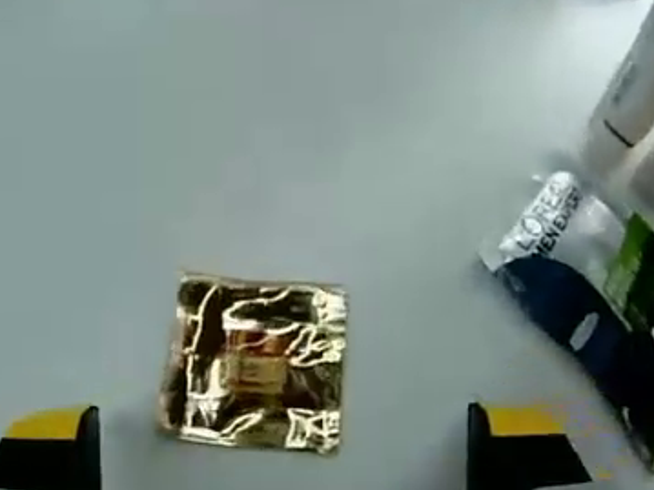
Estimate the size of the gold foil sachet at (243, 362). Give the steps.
Real size ≈ 6.2 cm
Edge pixels: (172, 357), (341, 370)
Size in pixels = sqrt((341 - 172)^2 + (370 - 357)^2) = 169 px
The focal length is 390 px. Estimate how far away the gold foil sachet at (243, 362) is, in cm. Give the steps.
Distance = focal length * real size / size in pixels = 390 * 6.2 / 169 = 14.3 cm
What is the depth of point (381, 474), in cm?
11.3
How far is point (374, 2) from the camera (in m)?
0.264
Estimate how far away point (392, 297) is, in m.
0.145
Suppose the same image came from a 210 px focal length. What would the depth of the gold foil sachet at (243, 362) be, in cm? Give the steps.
Distance = focal length * real size / size in pixels = 210 * 6.2 / 169 = 7.7 cm
